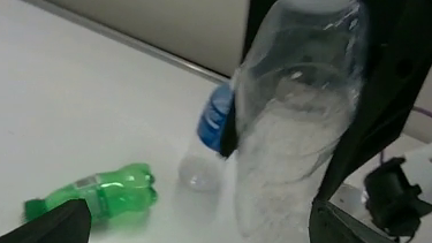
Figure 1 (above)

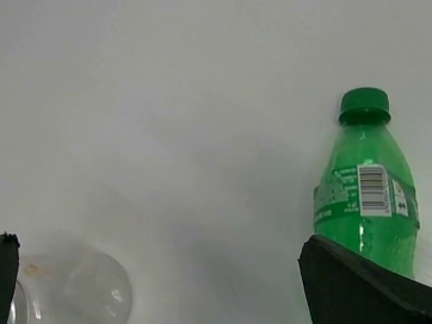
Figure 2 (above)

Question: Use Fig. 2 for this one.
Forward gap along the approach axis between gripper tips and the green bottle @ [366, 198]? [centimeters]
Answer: 8.4 cm ahead.

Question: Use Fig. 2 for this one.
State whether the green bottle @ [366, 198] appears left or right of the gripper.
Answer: Right, no doubt.

